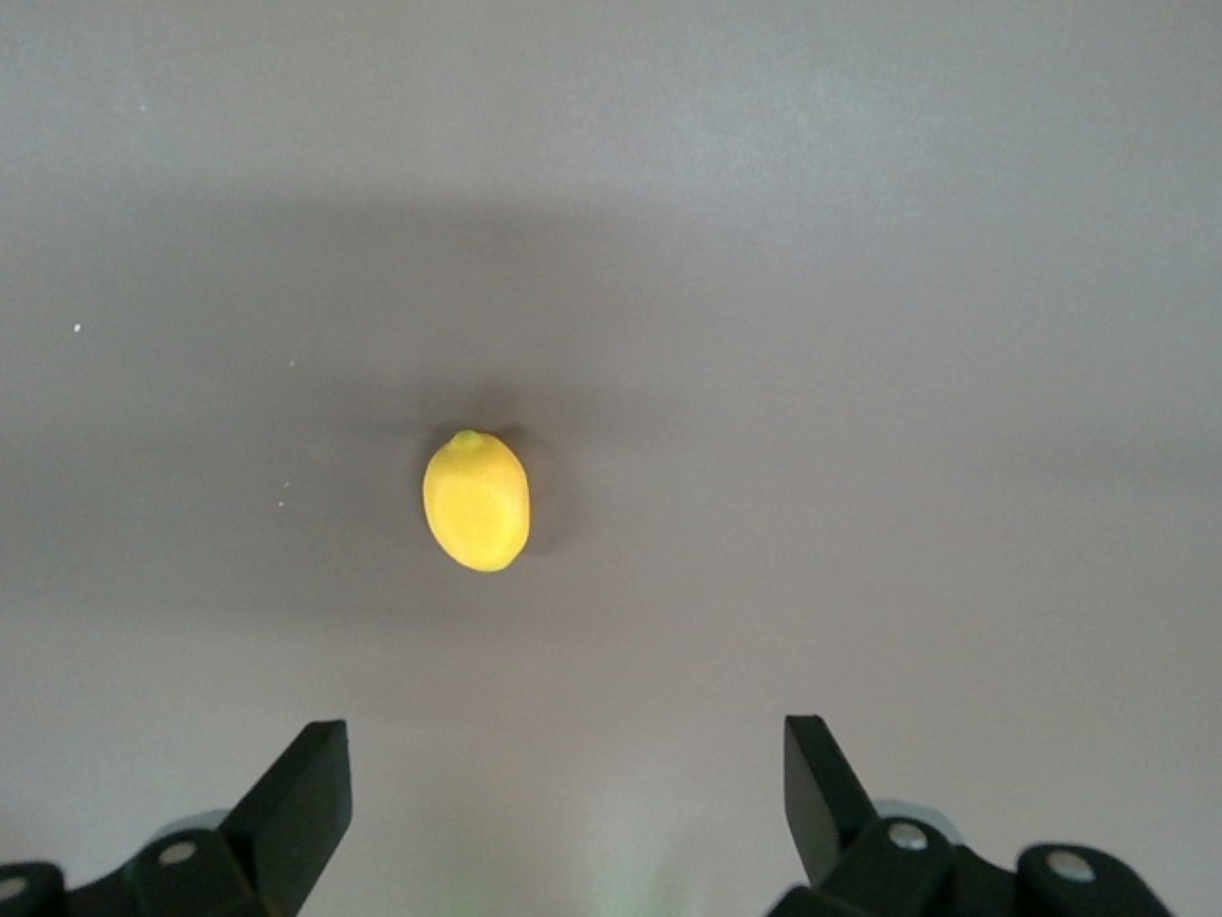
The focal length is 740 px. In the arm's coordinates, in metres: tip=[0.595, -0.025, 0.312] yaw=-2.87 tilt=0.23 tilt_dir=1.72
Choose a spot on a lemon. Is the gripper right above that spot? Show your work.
Lemon: at (478, 495)
Where the gripper would land: (607, 386)
Gap right in the picture ~ -0.077 m
Gap up in the picture ~ -0.055 m
Picture right, in the arm's axes = (cos(yaw), sin(yaw)) = (cos(-2.87), sin(-2.87)) = (-0.963, -0.268)
Picture up, in the arm's axes = (-sin(yaw), cos(yaw)) = (0.268, -0.963)
Move = gap right * picture right + gap up * picture up = -0.077 * (-0.963, -0.268) + (-0.055) * (0.268, -0.963) = (0.059, 0.074) m
New position = tip + move = (0.595, -0.025) + (0.059, 0.074) = (0.654, 0.049) m
Distance to move = sqrt(0.059**2 + 0.074**2) = 0.095 m
Lined up (within 0.02 m)? 0.095 >= 0.02, so no
